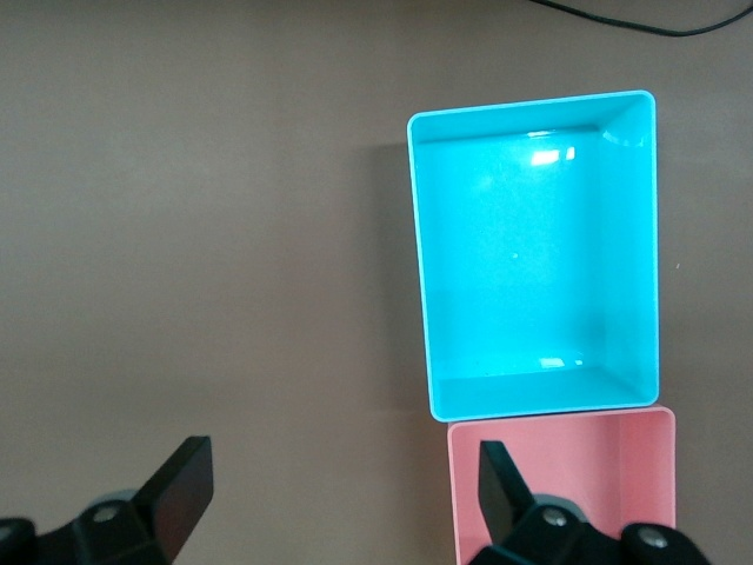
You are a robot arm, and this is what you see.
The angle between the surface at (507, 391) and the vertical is 2°.
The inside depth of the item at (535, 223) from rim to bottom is 0.099 metres.
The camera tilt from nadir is 8°.
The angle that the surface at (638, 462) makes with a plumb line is 5°.
